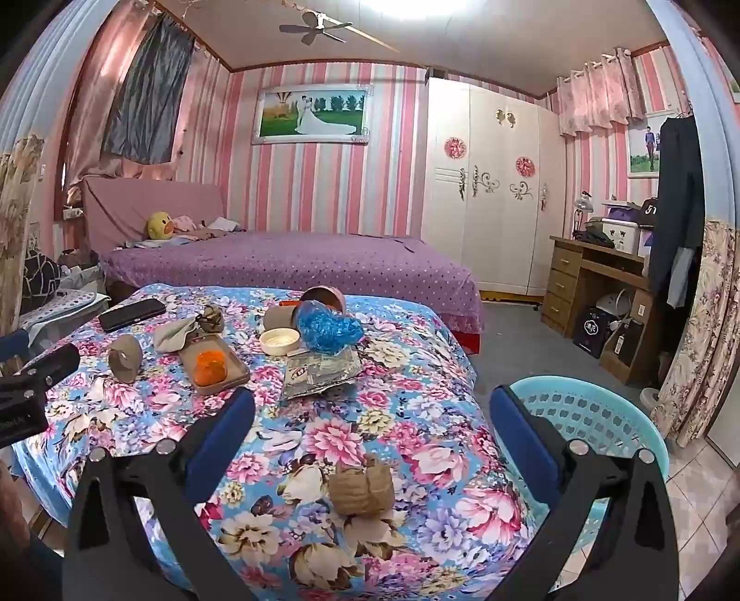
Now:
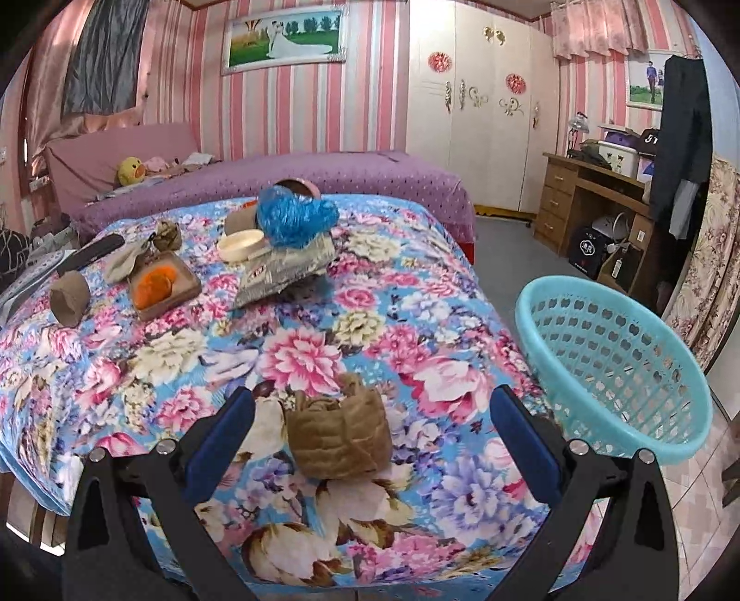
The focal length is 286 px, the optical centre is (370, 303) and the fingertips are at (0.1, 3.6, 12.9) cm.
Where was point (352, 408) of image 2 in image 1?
[372, 473]
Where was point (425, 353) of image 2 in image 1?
[421, 442]
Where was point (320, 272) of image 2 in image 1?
[350, 381]
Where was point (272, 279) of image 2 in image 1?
[313, 381]
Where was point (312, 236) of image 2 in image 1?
[342, 347]
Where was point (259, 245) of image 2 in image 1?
[296, 345]
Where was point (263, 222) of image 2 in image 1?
[303, 329]
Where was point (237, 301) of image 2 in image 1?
[284, 394]
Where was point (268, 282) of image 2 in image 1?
[309, 383]
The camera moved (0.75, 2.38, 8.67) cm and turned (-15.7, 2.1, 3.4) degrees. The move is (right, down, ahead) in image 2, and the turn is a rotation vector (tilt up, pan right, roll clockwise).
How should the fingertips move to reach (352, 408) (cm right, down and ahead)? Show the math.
Match in image 1: (372, 473)
Lens distortion: too large to triangulate
Depth ≈ 11.3 cm
Right of the camera ≈ -0.8 cm
Down from the camera ≈ 4.3 cm
Offset = (right, down, depth) - fingertips = (-0.8, 4.3, 11.3) - (0.1, 3.6, 12.9) = (-0.9, 0.7, -1.6) cm
Would closing now pinch that exact spot? yes
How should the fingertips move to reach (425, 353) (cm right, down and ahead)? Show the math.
Match in image 1: (421, 442)
Lens distortion: too large to triangulate
Depth ≈ 18.4 cm
Right of the camera = (x - centre x) · depth / focal length = (425 - 370) · 18.4 / 286 = 3.5 cm
Down from the camera = (y - centre y) · depth / focal length = (353 - 303) · 18.4 / 286 = 3.2 cm
Offset = (right, down, depth) - fingertips = (3.5, 3.2, 18.4) - (0.1, 3.6, 12.9) = (3.4, -0.4, 5.5) cm
Would closing now pinch that exact spot? no
